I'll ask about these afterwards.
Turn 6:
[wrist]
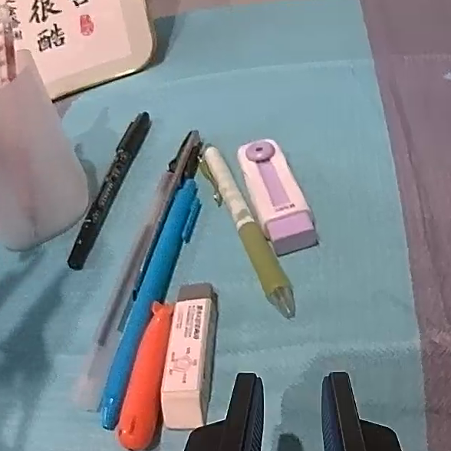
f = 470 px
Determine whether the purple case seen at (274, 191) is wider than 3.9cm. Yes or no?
no
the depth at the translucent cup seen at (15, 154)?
It's about 21.0cm away.
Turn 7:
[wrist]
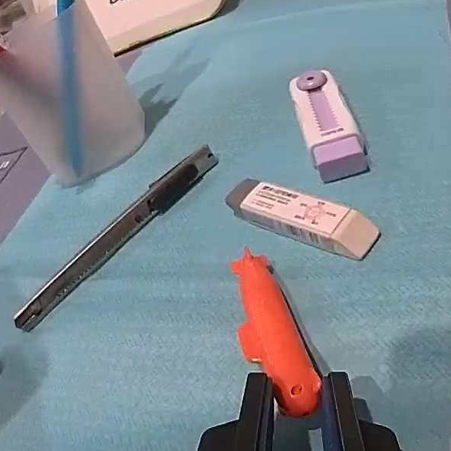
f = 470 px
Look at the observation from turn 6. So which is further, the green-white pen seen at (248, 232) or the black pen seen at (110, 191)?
The black pen, by depth.
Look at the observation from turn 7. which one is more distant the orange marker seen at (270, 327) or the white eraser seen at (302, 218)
That would be the white eraser.
